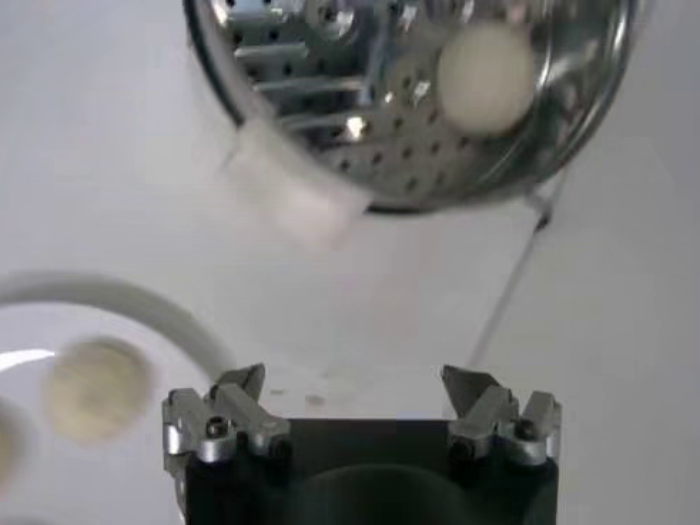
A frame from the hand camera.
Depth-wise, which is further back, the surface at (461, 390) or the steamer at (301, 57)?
Looks like the steamer at (301, 57).
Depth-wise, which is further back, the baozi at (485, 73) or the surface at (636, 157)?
Looks like the surface at (636, 157).
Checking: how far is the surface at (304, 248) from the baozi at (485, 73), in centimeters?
Somewhere around 23.5 cm.
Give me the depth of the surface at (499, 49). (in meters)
0.321 m.
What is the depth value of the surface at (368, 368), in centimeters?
The surface at (368, 368) sits about 50.4 cm away.
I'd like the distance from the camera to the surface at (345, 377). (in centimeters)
That's 49.6 cm.
